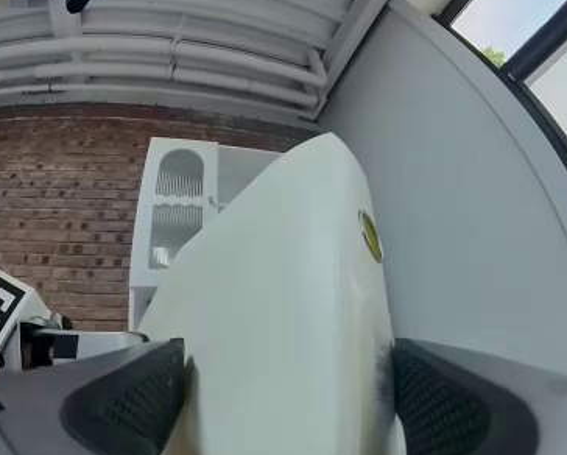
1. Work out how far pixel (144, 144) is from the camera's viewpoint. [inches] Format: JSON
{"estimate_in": 49.7}
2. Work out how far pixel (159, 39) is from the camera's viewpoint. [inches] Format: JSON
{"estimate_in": 42.8}
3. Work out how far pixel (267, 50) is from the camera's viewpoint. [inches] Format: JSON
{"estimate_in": 59.4}
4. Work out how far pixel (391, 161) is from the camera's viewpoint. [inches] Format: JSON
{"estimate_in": 46.6}
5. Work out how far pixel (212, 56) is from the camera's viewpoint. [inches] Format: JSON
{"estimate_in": 47.0}
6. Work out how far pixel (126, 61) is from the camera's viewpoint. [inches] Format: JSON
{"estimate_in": 44.7}
